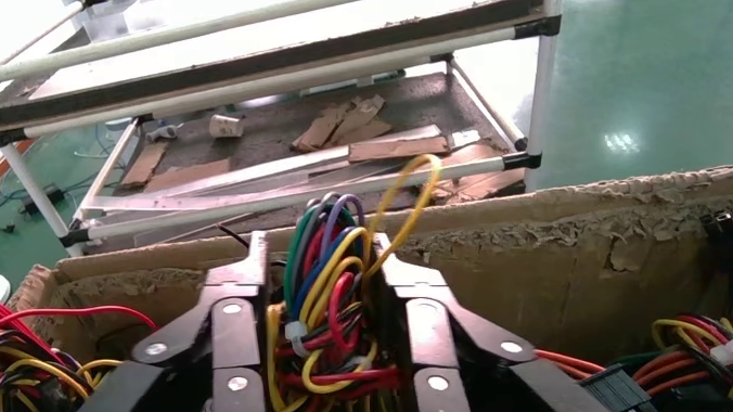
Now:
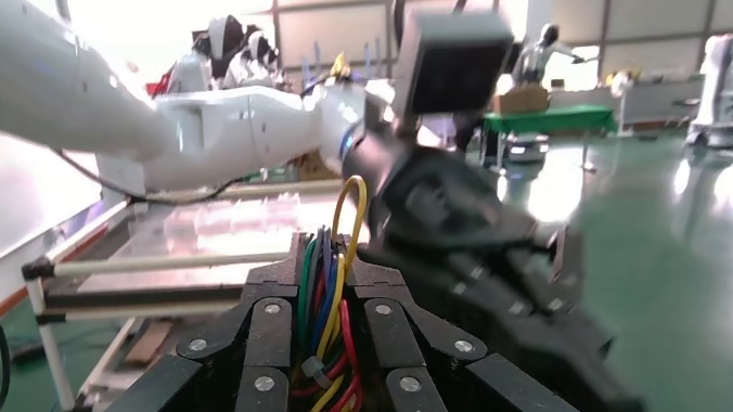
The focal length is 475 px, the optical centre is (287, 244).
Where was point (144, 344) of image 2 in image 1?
[139, 167]
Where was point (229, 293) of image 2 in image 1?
[206, 75]
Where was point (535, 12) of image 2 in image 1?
out of view
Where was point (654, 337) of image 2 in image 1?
[714, 102]
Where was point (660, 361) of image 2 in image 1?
[719, 126]
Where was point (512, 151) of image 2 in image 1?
out of view
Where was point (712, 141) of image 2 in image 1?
out of view
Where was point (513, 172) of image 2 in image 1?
out of view
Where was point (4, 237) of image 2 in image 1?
out of view
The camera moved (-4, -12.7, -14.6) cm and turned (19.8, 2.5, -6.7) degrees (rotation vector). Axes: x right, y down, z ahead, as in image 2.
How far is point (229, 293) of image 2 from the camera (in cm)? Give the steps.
Same point in image 1: (206, 75)
Lens distortion: small
Corrected for the turn = (206, 75) rotated by (-19.8, -2.5, 6.7) degrees = (200, 236)
Disparity in y = 236 - 293 = -57 px
Pixels from centre = 236 - 244 = -8 px
Depth = (focal length · move down - pixels from centre · move ahead) / disparity = (475 · (-12.7) - (-8) · (-14.6)) / (-57) = (-6032.5 - 116.8) / (-57) = -6149.3 / (-57) = 107.9 cm
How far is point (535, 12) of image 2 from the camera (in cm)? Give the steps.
Same point in image 1: out of view, so can't triangulate
Depth by eye ≈ 666.7 cm
